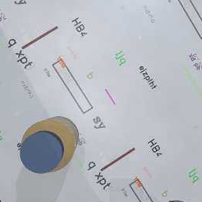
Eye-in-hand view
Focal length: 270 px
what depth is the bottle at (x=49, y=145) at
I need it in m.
0.197 meters
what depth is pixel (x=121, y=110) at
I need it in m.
0.298 meters
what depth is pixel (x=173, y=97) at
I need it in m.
0.300 meters
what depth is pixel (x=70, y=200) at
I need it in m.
0.295 meters
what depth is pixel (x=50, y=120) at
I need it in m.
0.226 meters
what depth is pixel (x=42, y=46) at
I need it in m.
0.296 meters
